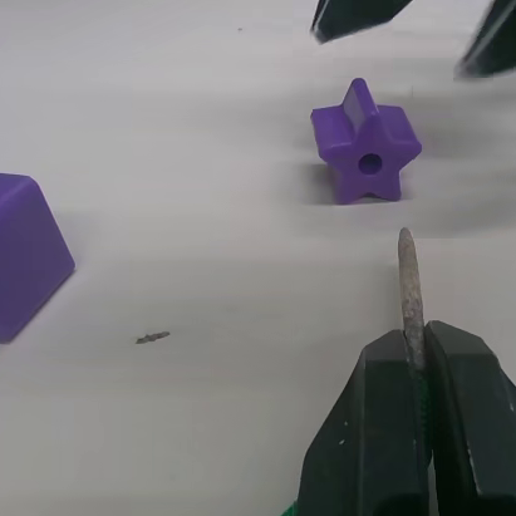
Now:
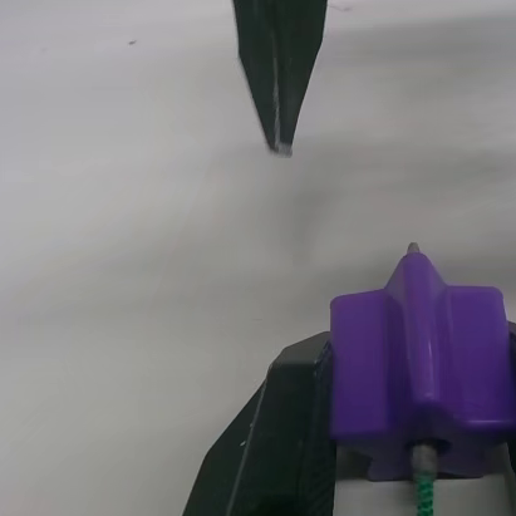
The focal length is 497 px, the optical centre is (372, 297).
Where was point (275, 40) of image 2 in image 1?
out of view
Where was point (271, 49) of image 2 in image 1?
out of view
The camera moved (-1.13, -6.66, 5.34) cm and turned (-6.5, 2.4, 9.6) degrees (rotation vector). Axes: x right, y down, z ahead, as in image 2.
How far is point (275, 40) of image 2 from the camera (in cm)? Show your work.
Same point in image 1: out of view, so can't triangulate
Depth ≈ 9.2 cm
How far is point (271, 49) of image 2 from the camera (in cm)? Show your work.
Same point in image 1: out of view, so can't triangulate
Depth ≈ 9.2 cm
